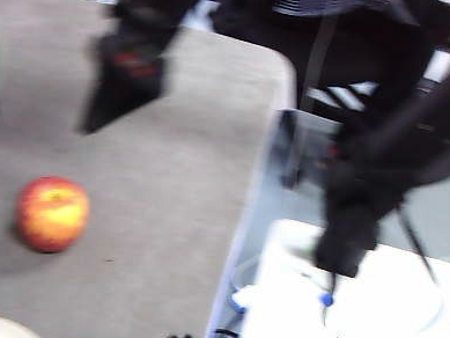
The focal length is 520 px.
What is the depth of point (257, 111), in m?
0.785
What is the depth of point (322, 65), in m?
1.559
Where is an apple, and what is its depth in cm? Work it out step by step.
Pixel: (52, 208)
Endpoints: (53, 176), (53, 251)
Size in pixels = 251 - 176 = 75 px
Physical size ≈ 8.0 cm
Distance = focal length × physical size / size in pixels = 520 × 8.0 / 75 = 55.5 cm
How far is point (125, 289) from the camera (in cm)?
56.0
